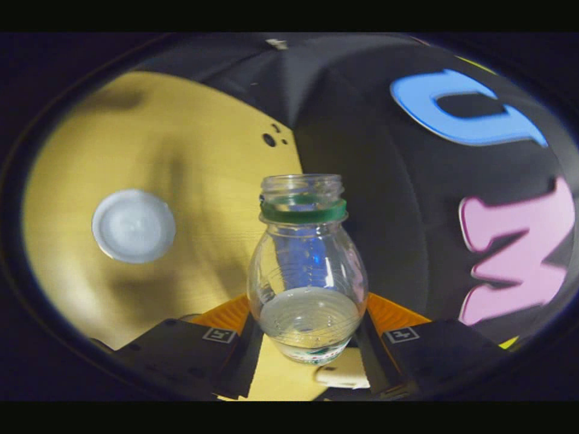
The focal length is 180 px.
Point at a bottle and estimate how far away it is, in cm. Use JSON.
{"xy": [306, 287], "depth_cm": 8.3}
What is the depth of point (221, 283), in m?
0.226
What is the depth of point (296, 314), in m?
0.084
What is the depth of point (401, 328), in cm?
7.3
